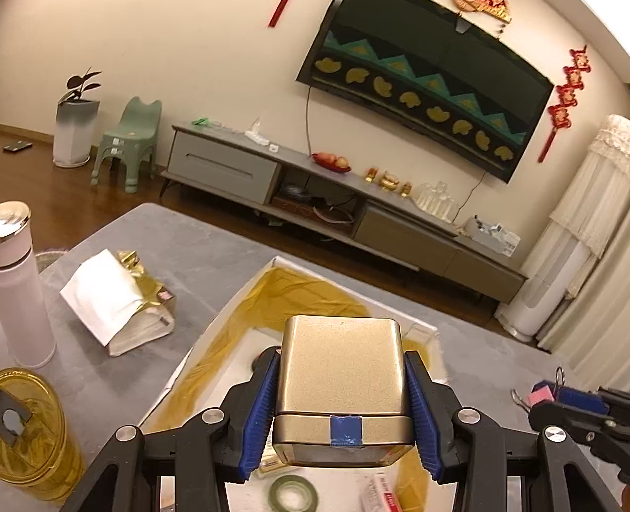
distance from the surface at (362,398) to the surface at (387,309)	0.271 metres.
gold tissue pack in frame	Yes.
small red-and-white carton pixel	(386,502)
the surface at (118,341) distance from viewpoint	0.279 metres.
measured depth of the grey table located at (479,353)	0.559 metres.
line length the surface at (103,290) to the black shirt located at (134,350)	Not in the image.
